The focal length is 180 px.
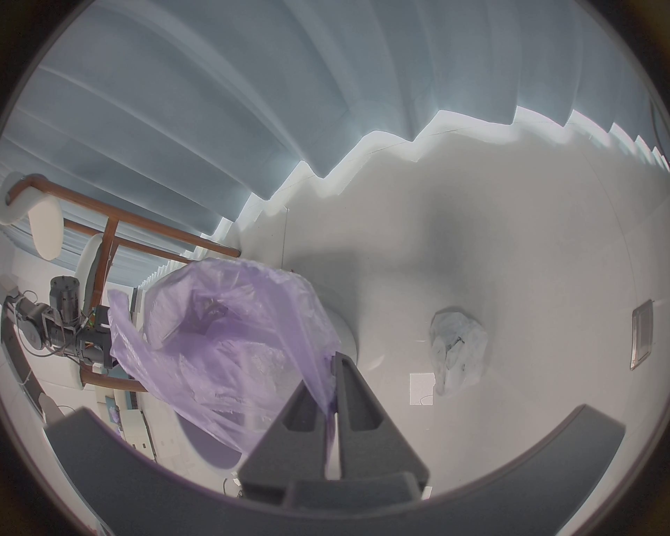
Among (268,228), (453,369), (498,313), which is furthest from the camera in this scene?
(268,228)

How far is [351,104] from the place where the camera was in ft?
1.00

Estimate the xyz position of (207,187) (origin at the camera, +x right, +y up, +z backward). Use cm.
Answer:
(-37.4, 23.8, -43.8)

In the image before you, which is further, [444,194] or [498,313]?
[444,194]

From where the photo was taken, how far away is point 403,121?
0.990 feet

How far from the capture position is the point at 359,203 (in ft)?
1.19

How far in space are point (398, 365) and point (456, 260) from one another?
19.4cm

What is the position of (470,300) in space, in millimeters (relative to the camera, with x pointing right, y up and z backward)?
(210, -49, -235)

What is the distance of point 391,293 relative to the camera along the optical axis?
11.67 inches

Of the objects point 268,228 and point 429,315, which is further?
point 268,228

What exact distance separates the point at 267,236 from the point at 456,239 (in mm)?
433

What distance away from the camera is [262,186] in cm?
46.1

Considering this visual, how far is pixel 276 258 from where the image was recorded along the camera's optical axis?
426 millimetres

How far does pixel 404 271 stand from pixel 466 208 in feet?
0.53

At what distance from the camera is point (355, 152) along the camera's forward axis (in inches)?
15.84

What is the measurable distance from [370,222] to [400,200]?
0.07 meters

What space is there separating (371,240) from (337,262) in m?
0.08

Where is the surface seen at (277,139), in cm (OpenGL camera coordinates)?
(-14.4, 33.0, -39.0)

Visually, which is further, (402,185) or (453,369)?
(402,185)

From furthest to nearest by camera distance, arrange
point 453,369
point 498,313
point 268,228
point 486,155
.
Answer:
point 268,228 > point 486,155 > point 498,313 > point 453,369

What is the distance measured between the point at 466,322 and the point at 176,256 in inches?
38.80

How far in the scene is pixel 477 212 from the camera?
254 millimetres

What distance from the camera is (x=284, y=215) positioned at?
452 millimetres
